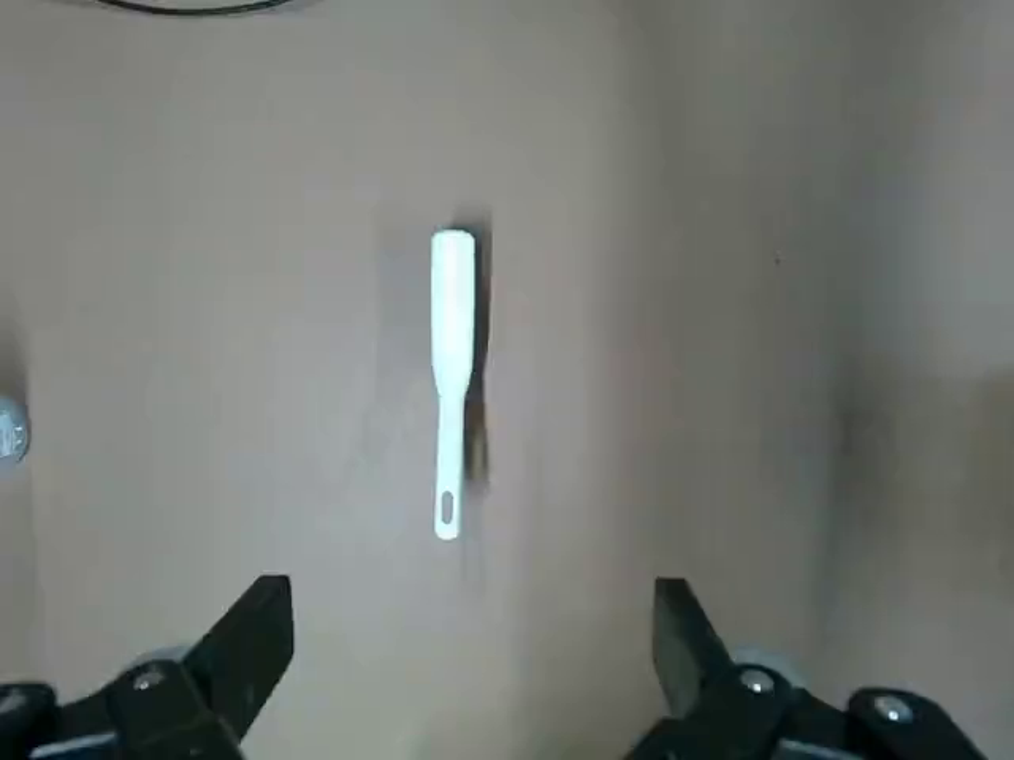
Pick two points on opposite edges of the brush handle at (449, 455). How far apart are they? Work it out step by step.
Real size: about 12.5 cm
Opposite edges: (446, 539), (452, 400)
Apparent size = sqrt((452 - 446)^2 + (539 - 400)^2) = 139 px
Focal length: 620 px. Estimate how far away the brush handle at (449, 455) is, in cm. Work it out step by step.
Distance from the camera = focal length * real size / apparent size = 620 * 12.5 / 139 = 55.8 cm
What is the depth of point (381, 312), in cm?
60.7
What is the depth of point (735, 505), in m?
0.620
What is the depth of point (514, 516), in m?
0.628
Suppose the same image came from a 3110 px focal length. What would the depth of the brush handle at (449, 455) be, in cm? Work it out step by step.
Distance from the camera = focal length * real size / apparent size = 3110 * 12.5 / 139 = 279.7 cm
